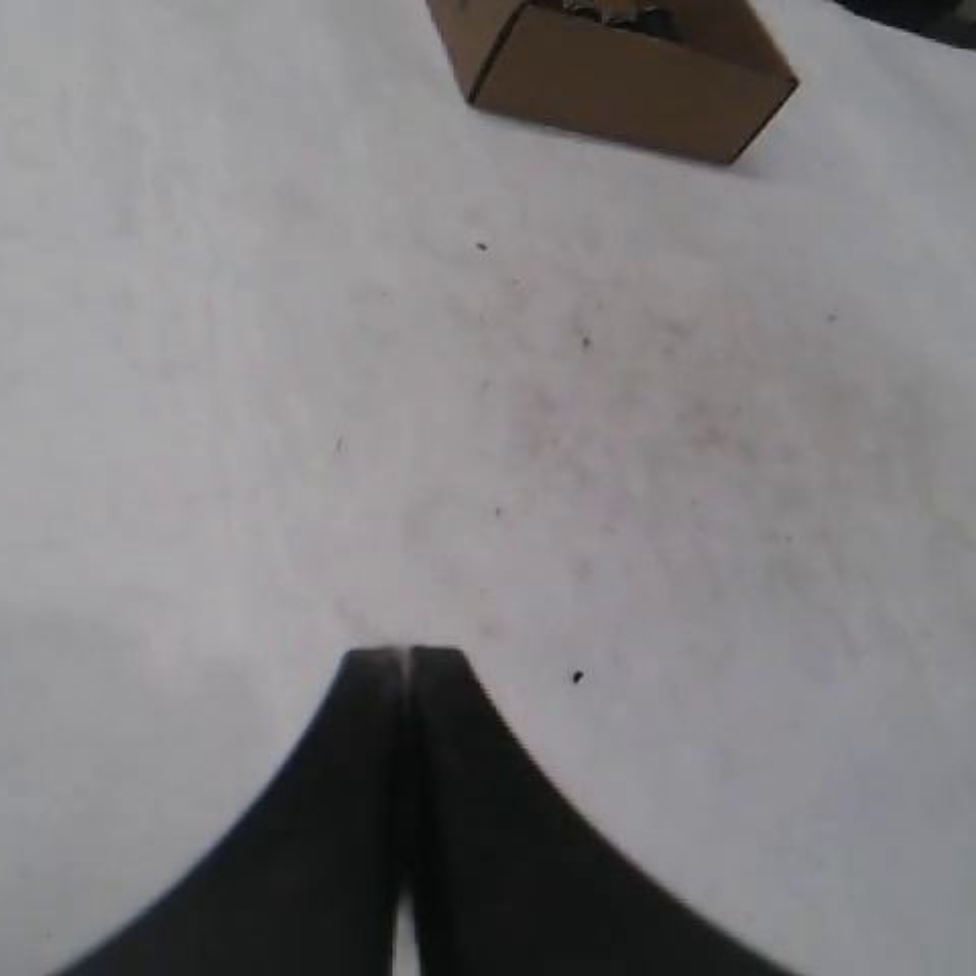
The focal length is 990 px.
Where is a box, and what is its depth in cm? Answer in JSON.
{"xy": [623, 78], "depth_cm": 43.3}
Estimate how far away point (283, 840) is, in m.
0.077
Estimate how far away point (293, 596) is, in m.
0.262
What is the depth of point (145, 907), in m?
0.206
